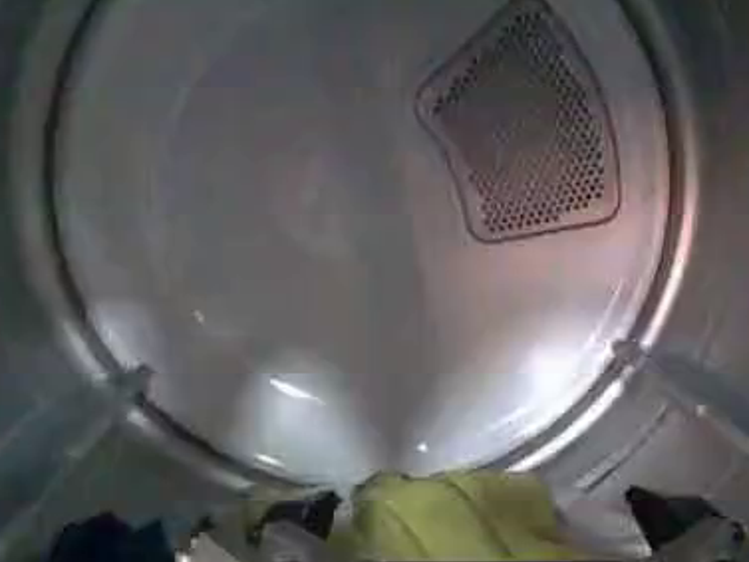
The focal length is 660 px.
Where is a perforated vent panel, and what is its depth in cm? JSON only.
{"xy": [519, 122], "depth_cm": 64.3}
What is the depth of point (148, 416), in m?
0.632
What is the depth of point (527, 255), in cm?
68.4
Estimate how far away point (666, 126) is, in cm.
63.4
